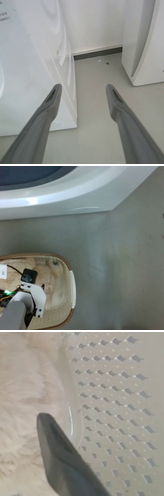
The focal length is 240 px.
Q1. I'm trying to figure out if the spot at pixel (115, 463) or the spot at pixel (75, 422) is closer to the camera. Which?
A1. the spot at pixel (115, 463)

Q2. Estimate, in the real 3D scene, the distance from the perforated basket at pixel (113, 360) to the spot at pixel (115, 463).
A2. 0.094 m

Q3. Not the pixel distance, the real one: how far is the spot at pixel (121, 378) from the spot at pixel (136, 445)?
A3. 0.054 m

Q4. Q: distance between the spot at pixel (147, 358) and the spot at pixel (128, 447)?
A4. 0.082 m

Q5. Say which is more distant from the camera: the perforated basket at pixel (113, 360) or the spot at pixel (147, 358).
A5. the perforated basket at pixel (113, 360)

